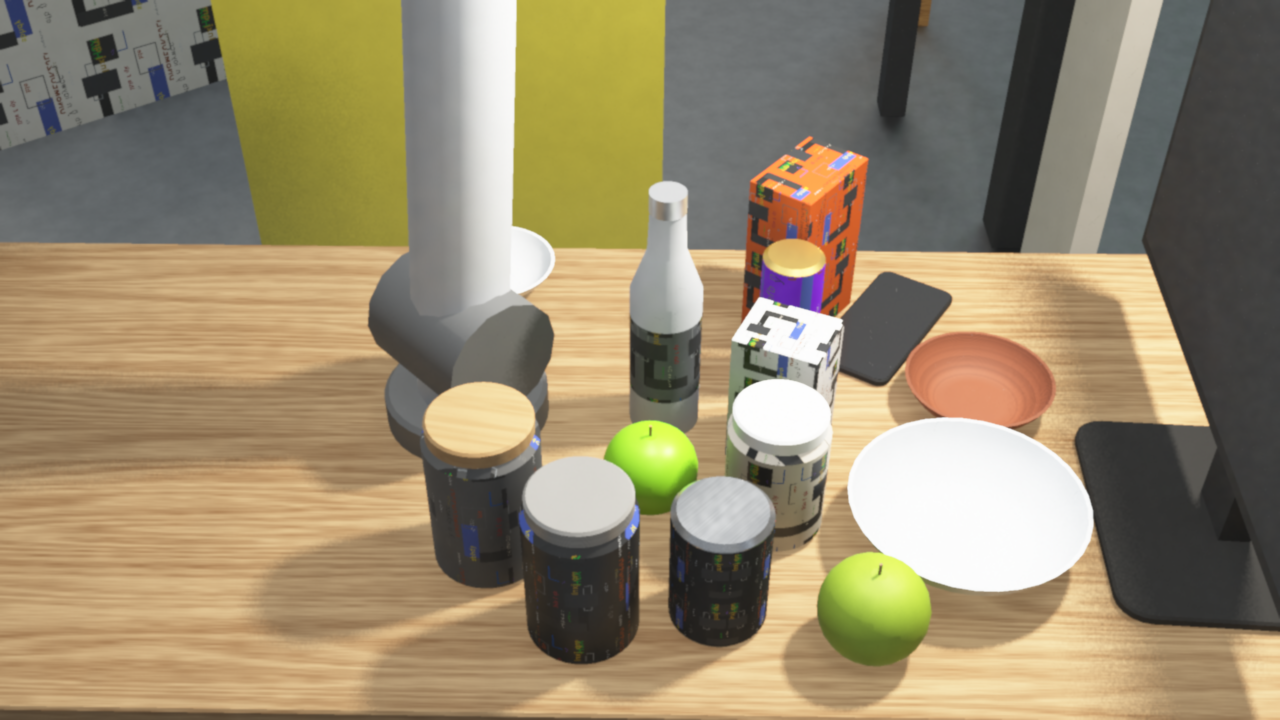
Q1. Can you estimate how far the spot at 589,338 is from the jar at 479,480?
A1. 1.1 ft

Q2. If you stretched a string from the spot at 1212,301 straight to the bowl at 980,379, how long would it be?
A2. 0.7 ft

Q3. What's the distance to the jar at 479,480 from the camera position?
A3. 3.2 ft

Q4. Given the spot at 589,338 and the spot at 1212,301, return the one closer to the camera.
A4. the spot at 1212,301

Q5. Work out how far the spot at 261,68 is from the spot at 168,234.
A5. 2.9 ft

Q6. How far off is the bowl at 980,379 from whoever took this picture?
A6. 4.1 ft

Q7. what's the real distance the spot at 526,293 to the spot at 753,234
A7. 0.8 ft

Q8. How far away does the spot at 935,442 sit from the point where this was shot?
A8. 3.7 ft

